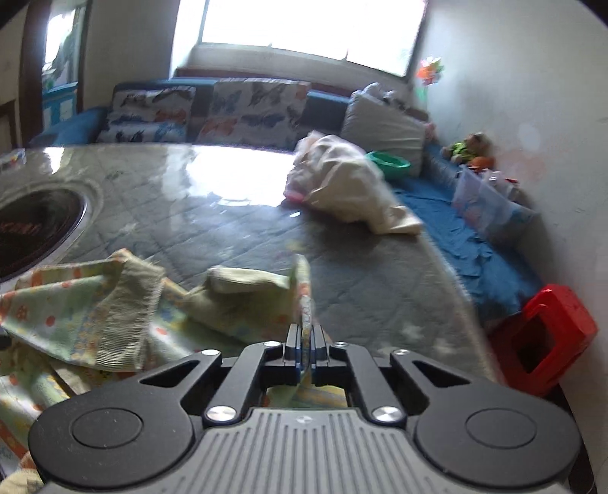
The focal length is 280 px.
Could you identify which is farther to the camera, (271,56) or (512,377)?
(271,56)

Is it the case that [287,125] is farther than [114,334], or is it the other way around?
[287,125]

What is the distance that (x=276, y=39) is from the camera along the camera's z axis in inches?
76.71

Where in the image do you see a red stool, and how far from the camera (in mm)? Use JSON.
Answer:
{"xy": [540, 323], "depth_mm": 777}

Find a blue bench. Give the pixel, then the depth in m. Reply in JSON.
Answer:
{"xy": [479, 247], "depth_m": 1.078}

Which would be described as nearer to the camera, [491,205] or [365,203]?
[365,203]

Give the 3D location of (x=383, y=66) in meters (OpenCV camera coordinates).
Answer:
(0.756, -1.906, 2.160)

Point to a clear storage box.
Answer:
(486,205)

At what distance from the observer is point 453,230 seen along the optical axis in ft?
3.793

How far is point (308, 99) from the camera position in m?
1.606

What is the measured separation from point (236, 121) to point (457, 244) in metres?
1.401

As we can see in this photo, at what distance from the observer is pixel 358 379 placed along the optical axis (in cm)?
7.1

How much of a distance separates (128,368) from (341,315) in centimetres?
18.0

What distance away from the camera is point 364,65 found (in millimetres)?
2104

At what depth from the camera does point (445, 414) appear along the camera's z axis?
0.052 meters

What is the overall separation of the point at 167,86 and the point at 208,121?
42.6 cm

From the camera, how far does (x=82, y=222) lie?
0.273 metres

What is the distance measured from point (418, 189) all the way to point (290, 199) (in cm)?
132.8

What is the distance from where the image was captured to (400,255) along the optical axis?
35.0 centimetres

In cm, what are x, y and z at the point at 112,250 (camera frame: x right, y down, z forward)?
(-20.5, -1.5, 25.0)
